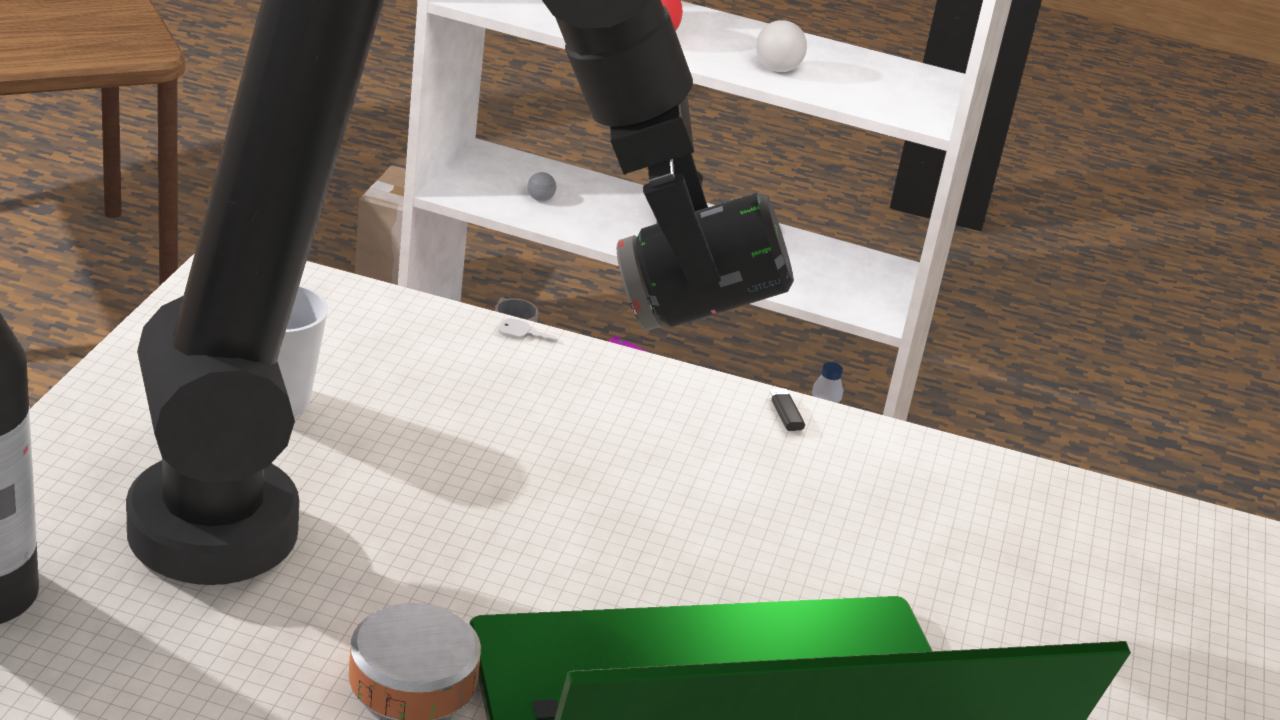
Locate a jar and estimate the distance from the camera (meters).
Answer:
[735,256], 1.323 meters

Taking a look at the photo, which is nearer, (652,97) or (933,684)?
(933,684)

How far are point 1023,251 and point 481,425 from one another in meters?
2.195

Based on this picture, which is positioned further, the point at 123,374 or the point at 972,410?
the point at 972,410

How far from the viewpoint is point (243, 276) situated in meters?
1.210

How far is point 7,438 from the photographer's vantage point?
1.182 meters

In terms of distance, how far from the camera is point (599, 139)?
3.686 m

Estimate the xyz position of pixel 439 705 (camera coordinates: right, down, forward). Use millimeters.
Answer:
(-129, 222, 1219)

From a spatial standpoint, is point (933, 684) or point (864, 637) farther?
point (864, 637)

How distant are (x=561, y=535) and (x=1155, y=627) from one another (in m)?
0.447

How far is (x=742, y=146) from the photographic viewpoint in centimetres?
374.2

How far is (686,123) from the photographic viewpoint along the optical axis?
1270mm

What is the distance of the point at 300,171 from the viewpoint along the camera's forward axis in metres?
1.180

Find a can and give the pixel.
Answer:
(414,662)

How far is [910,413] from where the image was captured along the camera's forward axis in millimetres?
3014

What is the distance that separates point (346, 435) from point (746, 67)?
3.957 feet

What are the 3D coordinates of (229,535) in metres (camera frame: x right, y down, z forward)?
(-0.283, 0.121, 1.304)

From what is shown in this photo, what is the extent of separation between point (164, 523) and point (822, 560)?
481 millimetres

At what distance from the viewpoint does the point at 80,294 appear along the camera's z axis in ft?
9.813
